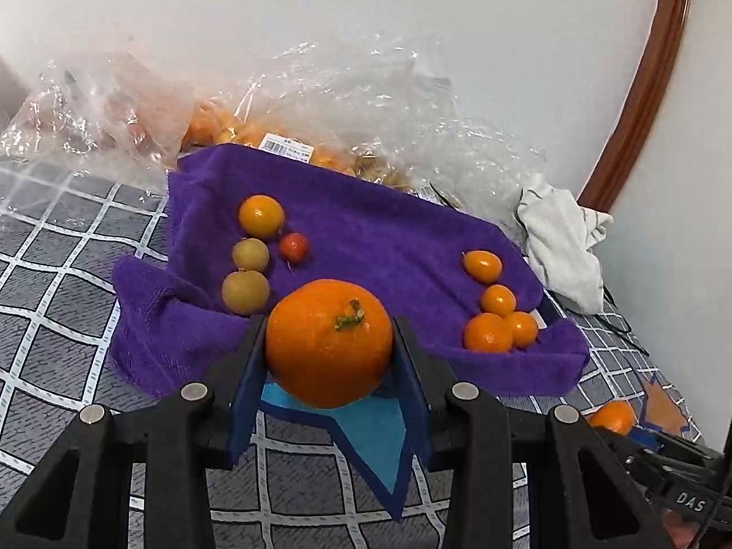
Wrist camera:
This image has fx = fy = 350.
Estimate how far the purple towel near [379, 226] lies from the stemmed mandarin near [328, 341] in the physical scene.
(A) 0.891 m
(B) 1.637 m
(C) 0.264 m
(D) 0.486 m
(C) 0.264 m
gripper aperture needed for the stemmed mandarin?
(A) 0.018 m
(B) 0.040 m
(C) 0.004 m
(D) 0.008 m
(B) 0.040 m
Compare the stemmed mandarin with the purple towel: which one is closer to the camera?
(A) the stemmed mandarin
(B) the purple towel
(A) the stemmed mandarin
